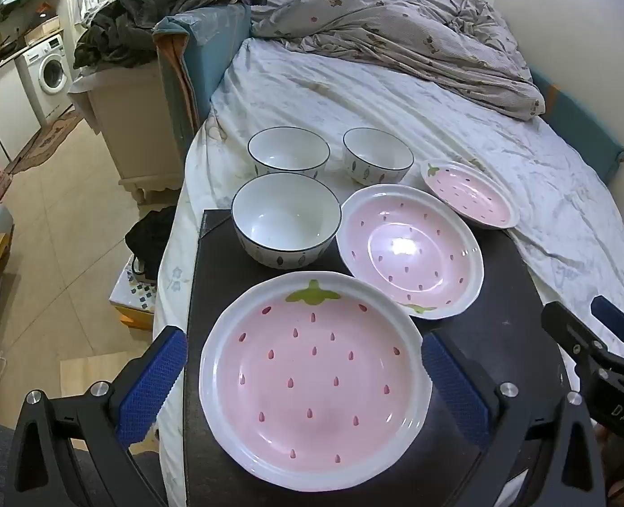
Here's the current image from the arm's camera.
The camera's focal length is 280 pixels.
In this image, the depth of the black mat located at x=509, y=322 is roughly 29.0 centimeters.
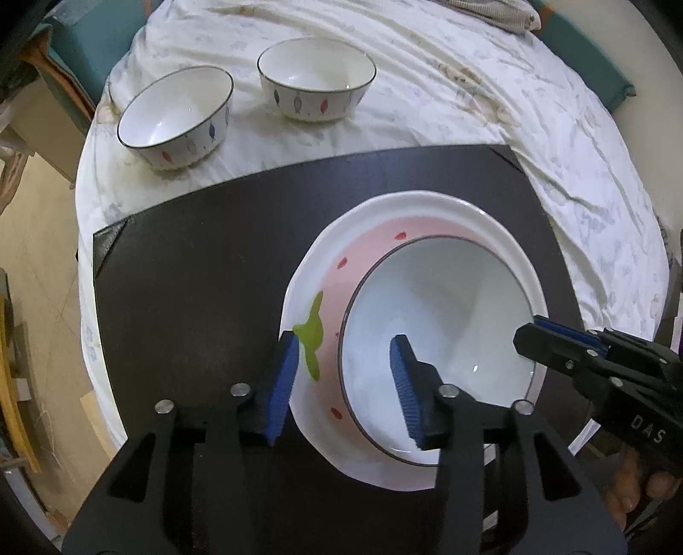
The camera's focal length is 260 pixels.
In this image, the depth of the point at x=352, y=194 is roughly 20.9 centimeters.
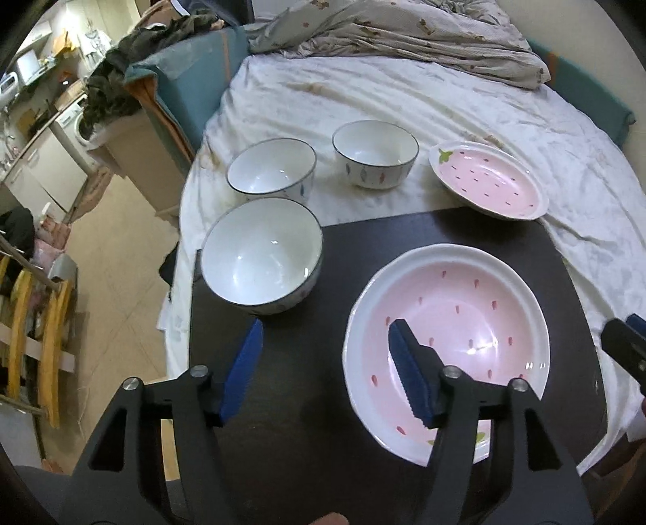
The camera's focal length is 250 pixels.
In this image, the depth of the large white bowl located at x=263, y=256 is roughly 25.1 centimeters.
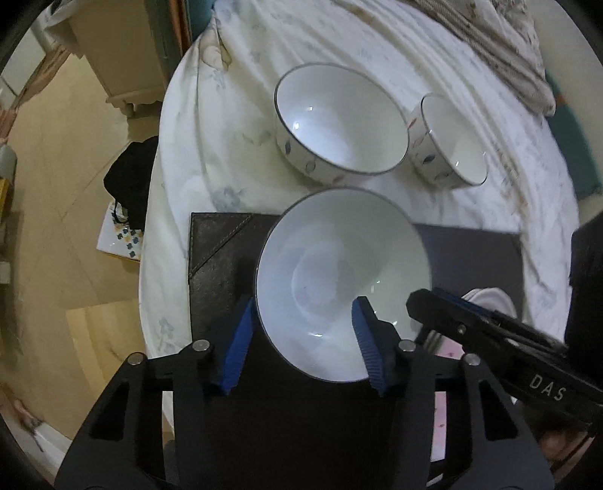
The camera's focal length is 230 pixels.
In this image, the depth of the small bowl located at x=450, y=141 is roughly 23.5 centimeters.
